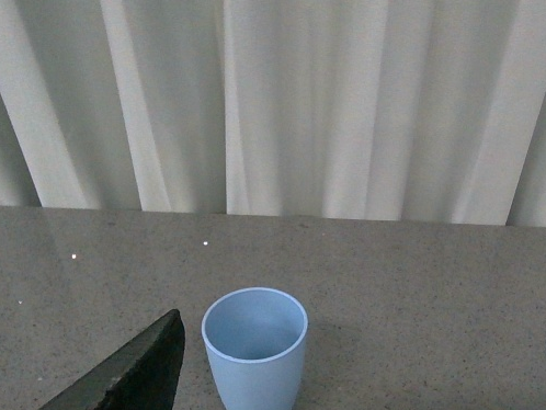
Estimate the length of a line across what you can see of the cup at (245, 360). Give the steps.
Real size ~ 6.9 cm
Endpoints: (208, 360), (303, 360)
Apparent size = 303 - 208 = 95 px
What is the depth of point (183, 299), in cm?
51.0
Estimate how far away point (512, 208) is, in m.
0.680
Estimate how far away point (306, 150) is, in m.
0.650
